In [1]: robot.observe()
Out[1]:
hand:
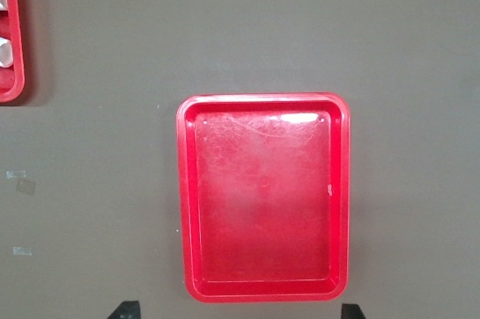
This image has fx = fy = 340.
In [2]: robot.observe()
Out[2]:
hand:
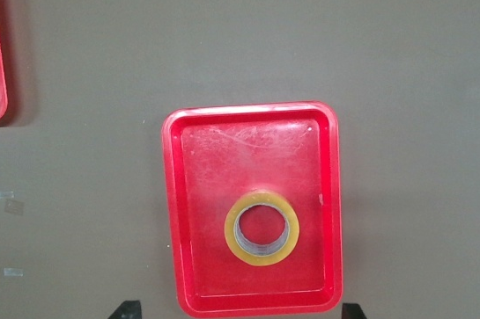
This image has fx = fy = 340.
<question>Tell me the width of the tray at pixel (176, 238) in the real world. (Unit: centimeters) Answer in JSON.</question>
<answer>{"estimate_cm": 26.5}</answer>
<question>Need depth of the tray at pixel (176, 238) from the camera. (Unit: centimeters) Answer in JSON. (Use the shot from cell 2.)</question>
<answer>{"estimate_cm": 53.2}</answer>
